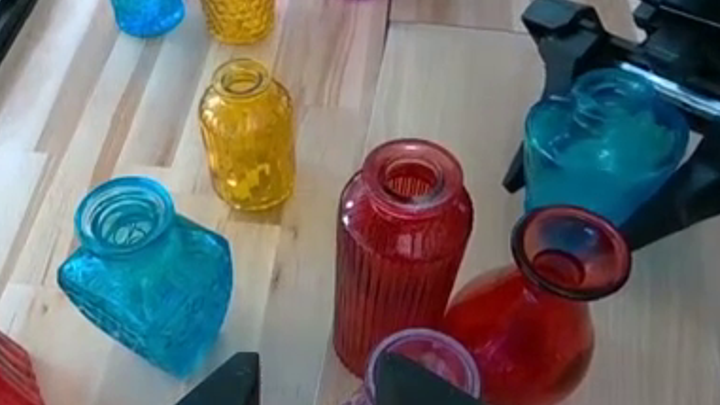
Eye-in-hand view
- would the yellow vase at pixel (248,125) be more than 14 centimeters across
[a] No
[b] Yes
- a
- Report the longest visible dimension of the yellow vase at pixel (248,125).
[a] 7.0 centimeters
[b] 4.8 centimeters
[c] 3.4 centimeters
[d] 10.0 centimeters
- d
